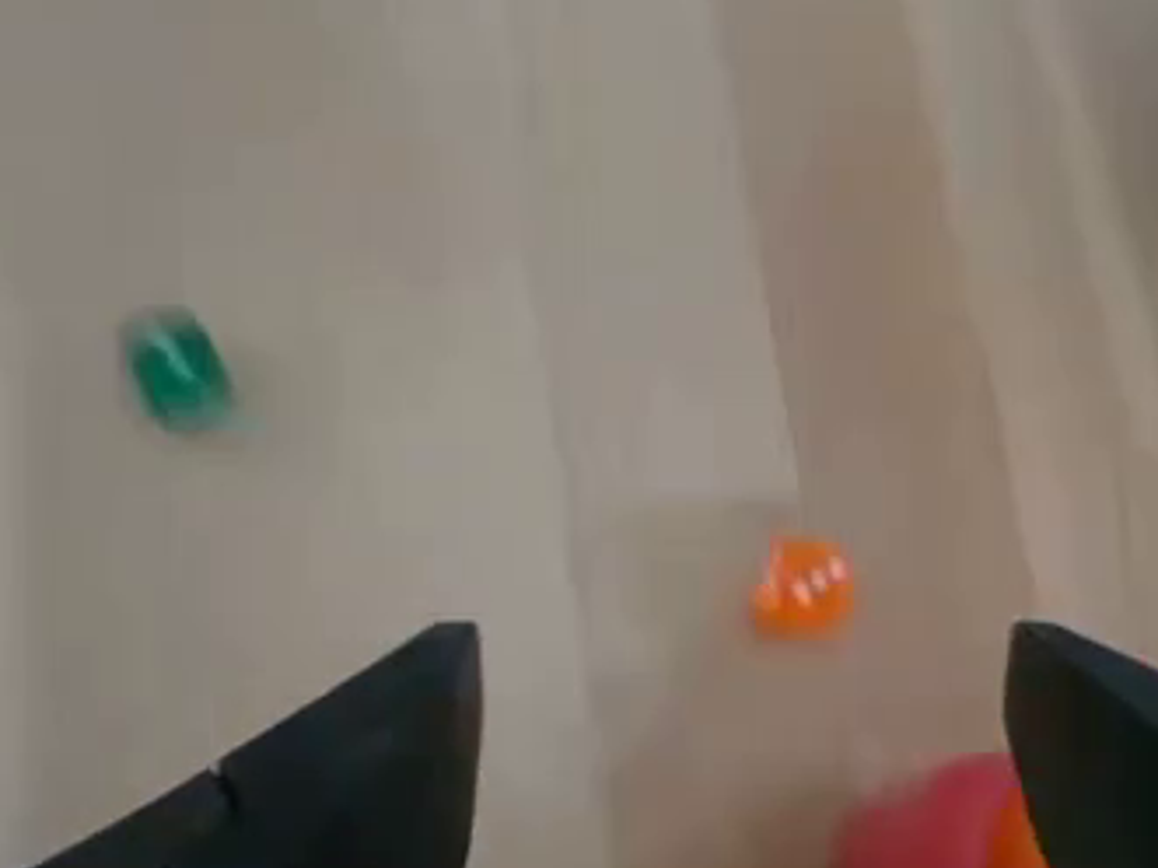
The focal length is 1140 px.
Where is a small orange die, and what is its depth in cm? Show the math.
Pixel: (802, 596)
Endpoints: (802, 537), (802, 638)
Apparent span = 638 - 537 = 101 px
True span ~ 1.9 cm
Distance from the camera = focal length * true span / apparent span = 1140 * 1.9 / 101 = 21.4 cm
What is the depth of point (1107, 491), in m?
0.24
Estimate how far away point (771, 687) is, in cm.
21.3
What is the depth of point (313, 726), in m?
0.08
